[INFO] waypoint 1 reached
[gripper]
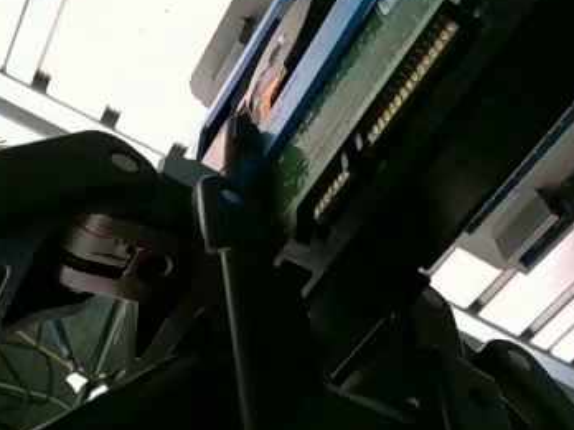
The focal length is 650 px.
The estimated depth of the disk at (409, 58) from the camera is 0.110 m.
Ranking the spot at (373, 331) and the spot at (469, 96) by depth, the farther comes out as the spot at (373, 331).
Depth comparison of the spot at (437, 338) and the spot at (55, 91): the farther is the spot at (55, 91).
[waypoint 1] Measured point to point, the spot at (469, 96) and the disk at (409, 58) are 0.013 m apart.
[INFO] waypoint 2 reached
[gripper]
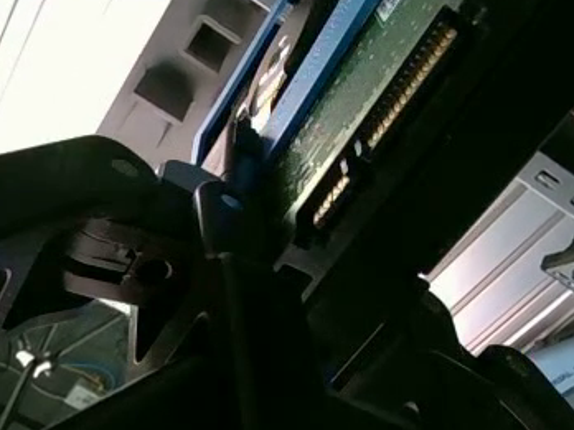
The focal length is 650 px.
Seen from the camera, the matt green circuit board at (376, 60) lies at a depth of 0.126 m.
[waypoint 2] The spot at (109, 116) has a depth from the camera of 0.474 m.
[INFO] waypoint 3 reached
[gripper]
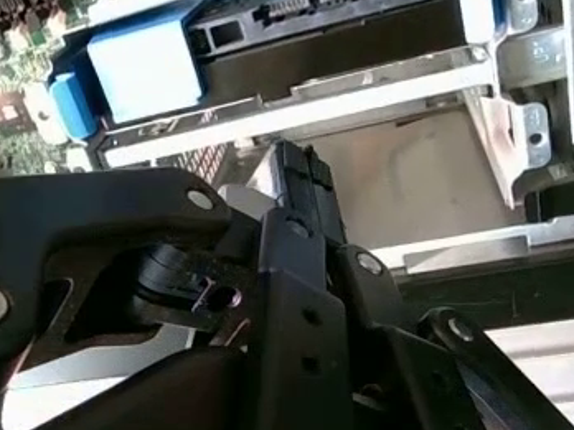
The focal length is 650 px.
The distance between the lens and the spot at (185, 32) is 0.165 m.
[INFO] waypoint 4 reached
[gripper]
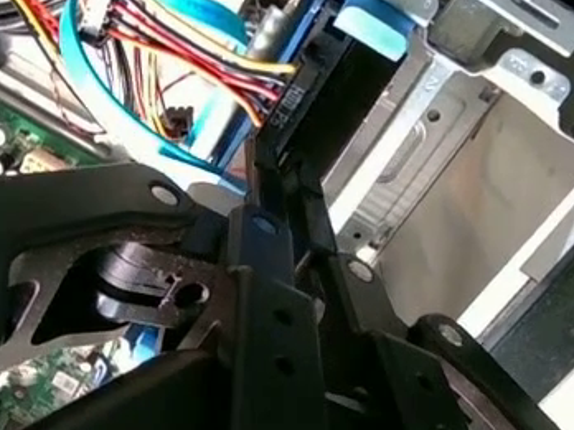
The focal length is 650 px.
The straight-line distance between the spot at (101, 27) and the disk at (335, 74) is 0.055 m.
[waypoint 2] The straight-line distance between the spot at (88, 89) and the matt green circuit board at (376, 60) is 0.386 m.
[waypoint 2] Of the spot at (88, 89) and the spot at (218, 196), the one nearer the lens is the spot at (218, 196).
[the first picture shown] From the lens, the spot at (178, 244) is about 0.112 m away.
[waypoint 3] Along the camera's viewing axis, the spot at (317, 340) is 0.092 m out.
